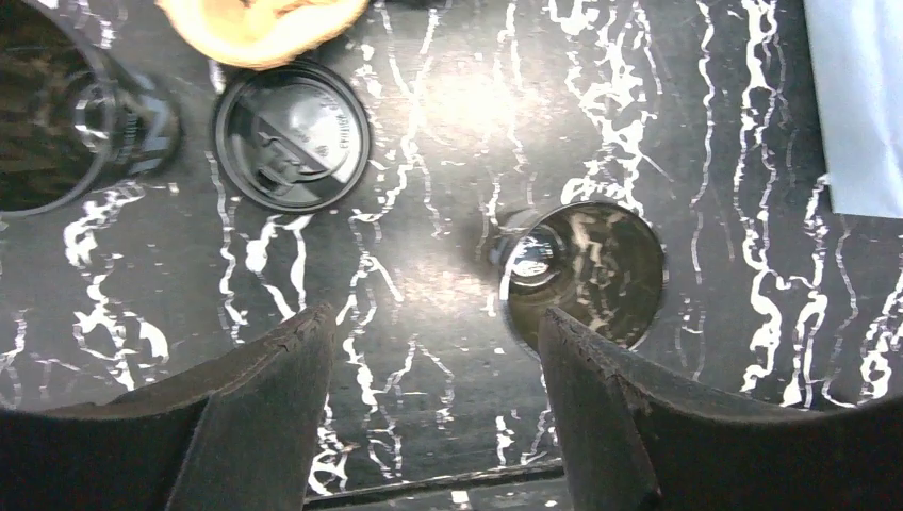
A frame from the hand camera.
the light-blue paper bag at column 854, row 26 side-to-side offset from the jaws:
25.3cm right
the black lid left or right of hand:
left
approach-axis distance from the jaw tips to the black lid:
16.8cm
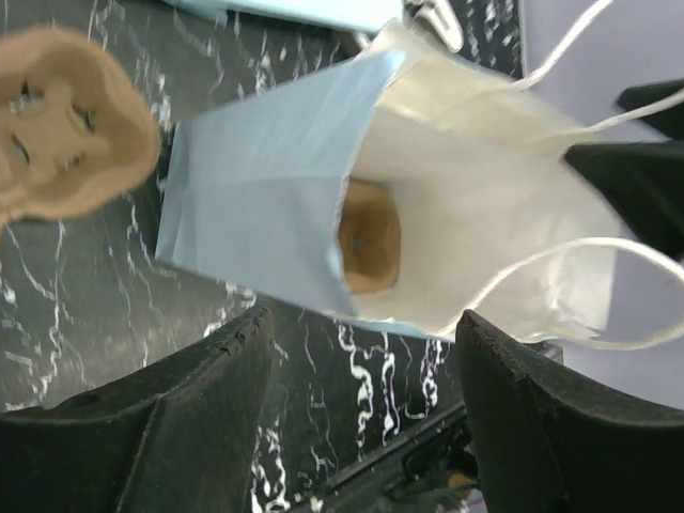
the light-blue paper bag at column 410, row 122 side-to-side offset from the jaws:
2.5cm right
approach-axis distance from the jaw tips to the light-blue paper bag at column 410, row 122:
14.2cm
